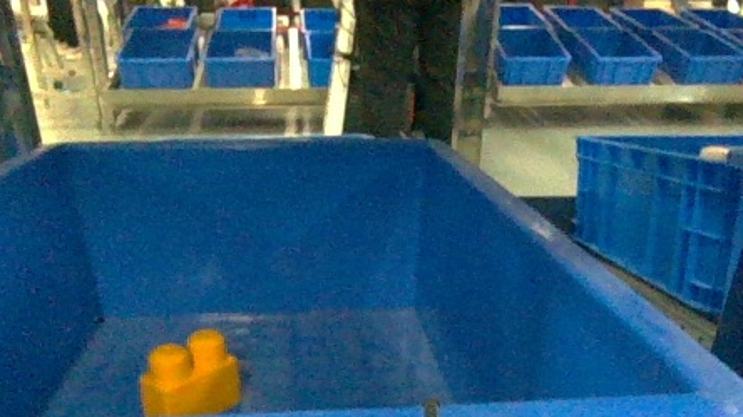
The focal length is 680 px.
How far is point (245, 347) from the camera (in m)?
0.592
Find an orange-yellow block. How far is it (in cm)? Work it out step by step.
Position in the image: (189, 382)
Edge pixels: (141, 377), (238, 370)
Size in the image = √((238 - 141)² + (377 - 370)²) = 97 px
True size ≈ 6.6 cm
Distance = focal length · true size / size in the image = 680 · 6.6 / 97 = 46.3 cm
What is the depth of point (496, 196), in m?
0.429
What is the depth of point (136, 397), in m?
0.520
